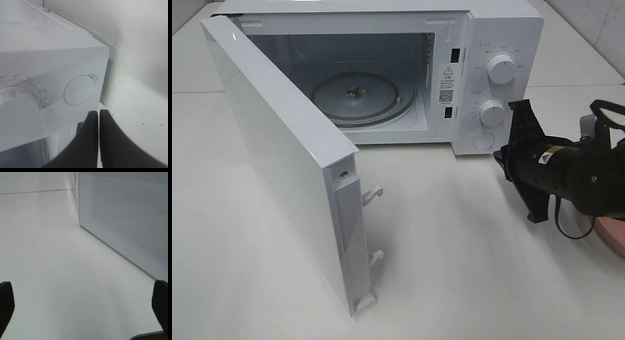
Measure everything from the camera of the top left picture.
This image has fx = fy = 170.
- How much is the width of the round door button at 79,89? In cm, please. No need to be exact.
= 3
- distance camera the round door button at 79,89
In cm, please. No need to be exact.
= 17
